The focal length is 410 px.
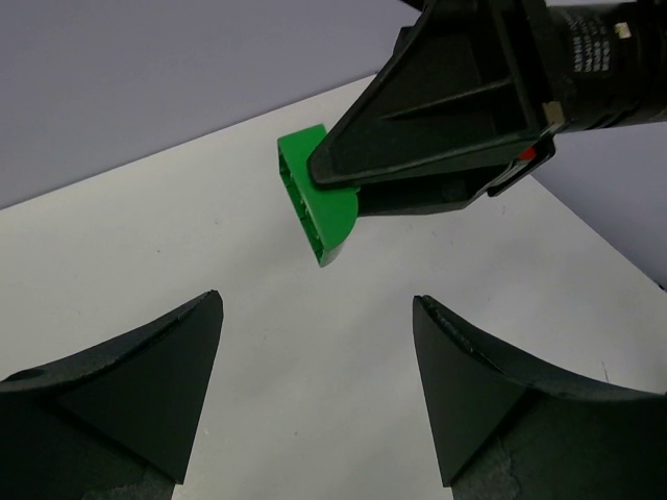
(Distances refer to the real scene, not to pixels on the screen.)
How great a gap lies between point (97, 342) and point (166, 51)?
338mm

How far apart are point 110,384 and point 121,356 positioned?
0.01 metres

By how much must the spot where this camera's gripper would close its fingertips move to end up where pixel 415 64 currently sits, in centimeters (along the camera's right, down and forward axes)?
(3.8, -9.0, 0.6)

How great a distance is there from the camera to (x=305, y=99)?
2.312 feet

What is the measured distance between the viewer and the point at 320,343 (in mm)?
482

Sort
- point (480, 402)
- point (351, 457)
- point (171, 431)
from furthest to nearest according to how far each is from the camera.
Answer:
point (351, 457) → point (171, 431) → point (480, 402)

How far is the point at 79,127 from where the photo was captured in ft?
1.55

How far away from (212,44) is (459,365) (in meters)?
0.53

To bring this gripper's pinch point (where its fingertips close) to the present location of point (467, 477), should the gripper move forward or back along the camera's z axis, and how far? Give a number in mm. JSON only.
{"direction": "back", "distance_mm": 59}

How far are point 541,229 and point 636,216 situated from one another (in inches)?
6.33

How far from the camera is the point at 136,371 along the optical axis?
87 mm

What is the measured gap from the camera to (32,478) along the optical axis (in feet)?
0.20

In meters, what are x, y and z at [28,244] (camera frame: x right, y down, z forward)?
(-0.350, -0.010, 0.465)

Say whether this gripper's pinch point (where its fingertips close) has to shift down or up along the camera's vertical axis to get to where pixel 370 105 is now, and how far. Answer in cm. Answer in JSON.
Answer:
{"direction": "up", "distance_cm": 7.2}

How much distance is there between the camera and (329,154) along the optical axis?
0.478 feet

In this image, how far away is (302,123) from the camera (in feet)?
2.20

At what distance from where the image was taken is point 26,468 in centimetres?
6.0

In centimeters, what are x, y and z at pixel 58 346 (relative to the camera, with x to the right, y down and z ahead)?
(-28.2, 9.7, 41.7)

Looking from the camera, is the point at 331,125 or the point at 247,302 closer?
the point at 247,302

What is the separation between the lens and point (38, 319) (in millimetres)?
426

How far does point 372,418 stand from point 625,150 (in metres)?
0.57

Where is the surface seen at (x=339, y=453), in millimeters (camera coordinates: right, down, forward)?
(7, 210, 423)

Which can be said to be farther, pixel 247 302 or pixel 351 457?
pixel 247 302

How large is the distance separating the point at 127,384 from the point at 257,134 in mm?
596

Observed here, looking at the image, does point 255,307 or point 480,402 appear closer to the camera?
point 480,402

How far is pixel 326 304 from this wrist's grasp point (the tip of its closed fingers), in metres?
0.36

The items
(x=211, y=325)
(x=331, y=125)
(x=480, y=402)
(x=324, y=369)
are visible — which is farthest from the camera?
(x=331, y=125)
